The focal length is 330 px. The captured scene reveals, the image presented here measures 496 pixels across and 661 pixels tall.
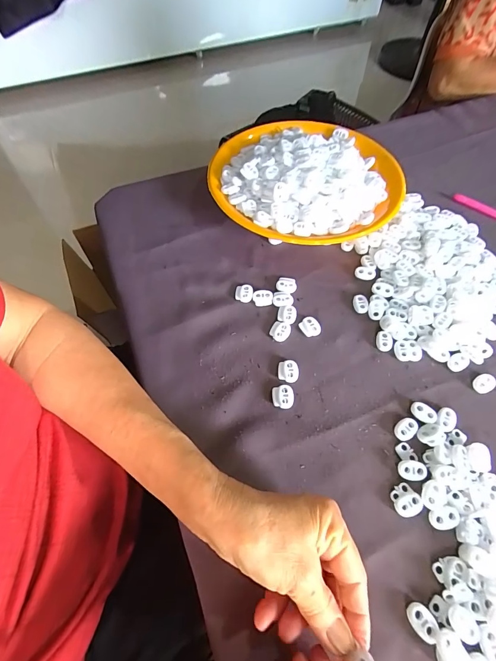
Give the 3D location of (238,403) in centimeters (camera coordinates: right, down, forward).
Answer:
(-0.8, 6.7, 30.4)

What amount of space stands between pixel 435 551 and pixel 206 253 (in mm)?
354

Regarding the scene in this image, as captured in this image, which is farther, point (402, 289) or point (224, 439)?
point (402, 289)

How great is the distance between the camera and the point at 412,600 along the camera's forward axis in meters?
0.23

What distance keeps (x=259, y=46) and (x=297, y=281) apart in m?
2.53

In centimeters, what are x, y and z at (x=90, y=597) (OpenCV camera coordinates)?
(-12.8, 21.8, 27.1)

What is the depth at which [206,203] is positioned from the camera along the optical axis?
1.431ft

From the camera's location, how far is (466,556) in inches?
9.44

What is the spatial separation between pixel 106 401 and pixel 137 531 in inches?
6.02

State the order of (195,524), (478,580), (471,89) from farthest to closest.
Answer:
(471,89)
(478,580)
(195,524)

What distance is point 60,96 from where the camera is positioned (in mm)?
1903

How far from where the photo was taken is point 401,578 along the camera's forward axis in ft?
0.79

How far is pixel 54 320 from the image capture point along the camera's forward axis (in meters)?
0.26

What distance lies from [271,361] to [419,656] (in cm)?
23.1

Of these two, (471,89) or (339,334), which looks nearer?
(339,334)

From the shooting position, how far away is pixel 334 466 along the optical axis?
0.28m

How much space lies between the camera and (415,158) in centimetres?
53.3

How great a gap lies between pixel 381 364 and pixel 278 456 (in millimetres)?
138

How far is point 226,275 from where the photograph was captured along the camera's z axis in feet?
1.26

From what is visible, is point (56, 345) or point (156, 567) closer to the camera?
point (56, 345)

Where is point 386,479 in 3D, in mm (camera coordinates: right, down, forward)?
(114, 122, 273)

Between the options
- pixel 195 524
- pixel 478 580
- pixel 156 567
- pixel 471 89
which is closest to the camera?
pixel 195 524

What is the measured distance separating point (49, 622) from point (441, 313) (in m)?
0.43
